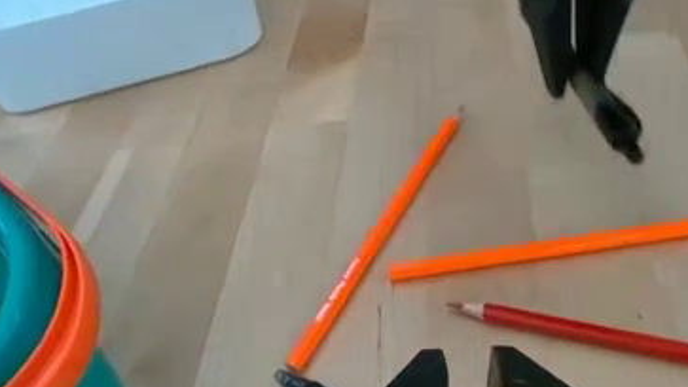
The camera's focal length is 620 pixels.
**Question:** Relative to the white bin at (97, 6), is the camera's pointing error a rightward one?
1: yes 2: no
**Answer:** 1

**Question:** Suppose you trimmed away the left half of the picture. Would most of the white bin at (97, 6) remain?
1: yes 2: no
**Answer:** 2

